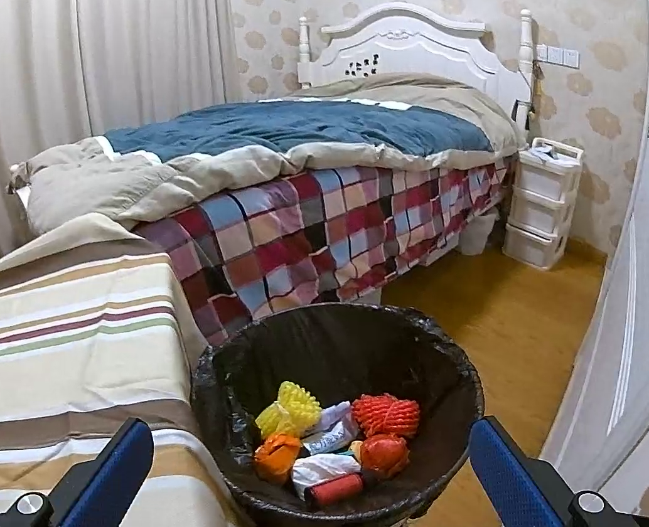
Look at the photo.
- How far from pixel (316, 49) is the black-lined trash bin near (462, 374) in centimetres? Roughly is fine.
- 268 centimeters.
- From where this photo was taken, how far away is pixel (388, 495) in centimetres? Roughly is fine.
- 26 centimeters.
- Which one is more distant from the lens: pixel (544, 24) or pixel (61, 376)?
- Pixel (544, 24).
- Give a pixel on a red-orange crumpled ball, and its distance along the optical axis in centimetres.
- (384, 453), 33 centimeters
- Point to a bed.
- (312, 211)
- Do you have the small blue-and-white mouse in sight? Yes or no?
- No.
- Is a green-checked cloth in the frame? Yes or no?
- No.
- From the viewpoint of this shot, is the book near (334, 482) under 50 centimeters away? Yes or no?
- I can't spot any book.
